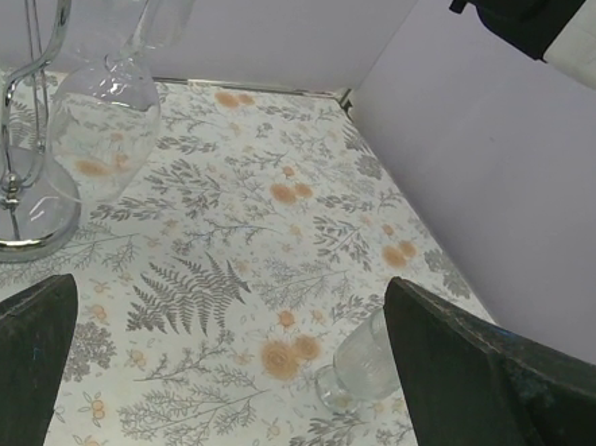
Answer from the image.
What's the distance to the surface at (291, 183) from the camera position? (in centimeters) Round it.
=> 77
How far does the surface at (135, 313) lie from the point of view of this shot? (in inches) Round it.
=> 20
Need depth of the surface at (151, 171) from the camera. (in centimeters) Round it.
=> 65
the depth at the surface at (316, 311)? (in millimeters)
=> 632
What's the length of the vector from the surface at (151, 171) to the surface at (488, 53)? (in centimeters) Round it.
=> 54
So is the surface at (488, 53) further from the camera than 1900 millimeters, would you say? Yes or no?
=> No
